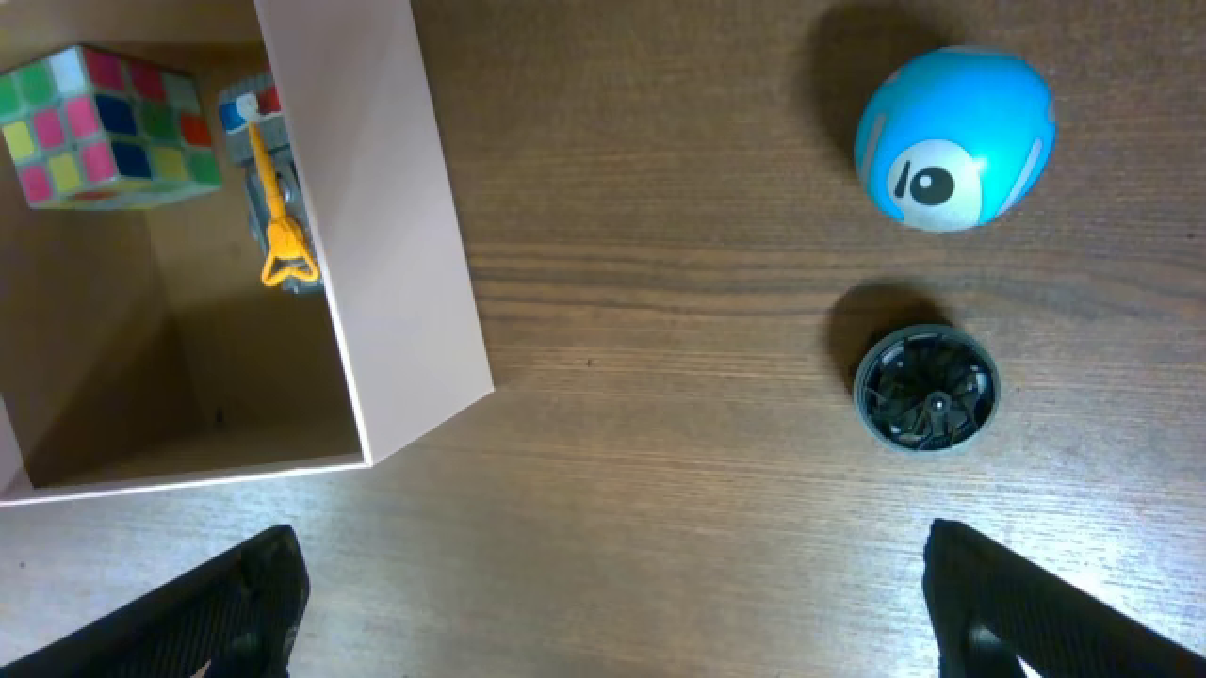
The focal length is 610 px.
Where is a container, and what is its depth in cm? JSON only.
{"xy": [407, 245], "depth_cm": 24.3}
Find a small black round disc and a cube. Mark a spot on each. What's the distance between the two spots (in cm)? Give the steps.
Small black round disc: pixel (926, 388), depth ≈ 23.0 cm
Cube: pixel (104, 123), depth ≈ 25.9 cm
Difference across the image ≈ 35.3 cm
Depth difference = 25.9 − 23.0 = 2.9 cm
Straight-line distance = √(difference across the image² + depth difference²) = √(35.3² + 2.9²) = 35.4 cm
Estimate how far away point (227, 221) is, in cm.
32.1
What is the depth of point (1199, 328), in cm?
22.9
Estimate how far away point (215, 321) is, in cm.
33.4
